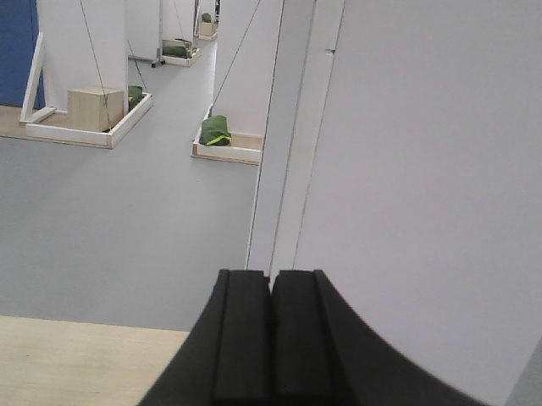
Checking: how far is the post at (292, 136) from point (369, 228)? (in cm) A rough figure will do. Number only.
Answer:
17
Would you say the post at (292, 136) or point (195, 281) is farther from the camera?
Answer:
point (195, 281)
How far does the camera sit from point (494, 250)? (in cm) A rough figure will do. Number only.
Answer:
58
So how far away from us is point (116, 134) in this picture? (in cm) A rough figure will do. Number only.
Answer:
286
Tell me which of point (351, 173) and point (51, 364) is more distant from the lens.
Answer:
point (51, 364)
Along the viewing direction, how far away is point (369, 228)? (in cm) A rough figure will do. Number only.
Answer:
56
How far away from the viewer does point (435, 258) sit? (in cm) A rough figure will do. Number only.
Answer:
58
